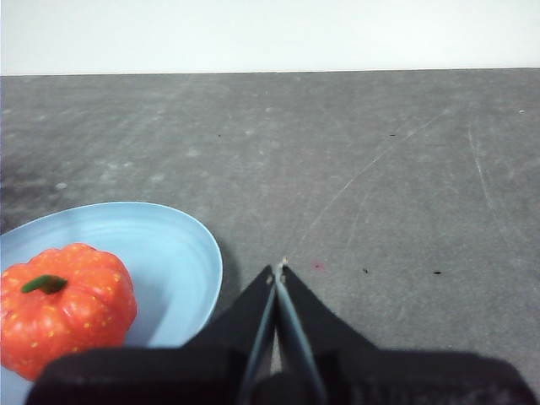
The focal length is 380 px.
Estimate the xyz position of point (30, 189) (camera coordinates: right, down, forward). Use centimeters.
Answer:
(-26.4, -1.3, 41.0)

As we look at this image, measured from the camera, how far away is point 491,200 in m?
0.360

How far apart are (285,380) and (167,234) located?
24.8 centimetres

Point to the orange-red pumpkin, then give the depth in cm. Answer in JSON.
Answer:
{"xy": [63, 305], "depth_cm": 20.5}

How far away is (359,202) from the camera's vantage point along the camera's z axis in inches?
14.52

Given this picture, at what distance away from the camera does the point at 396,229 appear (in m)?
0.331

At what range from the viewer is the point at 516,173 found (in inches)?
15.68

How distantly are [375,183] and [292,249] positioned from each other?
5.19 inches

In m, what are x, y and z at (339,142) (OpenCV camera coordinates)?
(0.079, -0.074, 0.477)

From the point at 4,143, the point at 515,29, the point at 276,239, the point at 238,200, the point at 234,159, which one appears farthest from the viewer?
the point at 515,29

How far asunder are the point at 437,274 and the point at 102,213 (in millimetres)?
281

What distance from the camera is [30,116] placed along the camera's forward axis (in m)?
0.585

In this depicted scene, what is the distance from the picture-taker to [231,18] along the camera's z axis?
27.35 inches

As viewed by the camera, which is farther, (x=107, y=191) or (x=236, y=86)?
(x=236, y=86)

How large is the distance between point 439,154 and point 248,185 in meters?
0.223

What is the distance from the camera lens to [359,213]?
35.5 centimetres

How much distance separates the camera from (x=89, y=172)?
17.18 inches

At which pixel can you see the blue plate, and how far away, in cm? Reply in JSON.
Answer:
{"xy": [170, 254], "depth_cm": 31.2}

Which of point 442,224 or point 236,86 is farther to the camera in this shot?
point 236,86
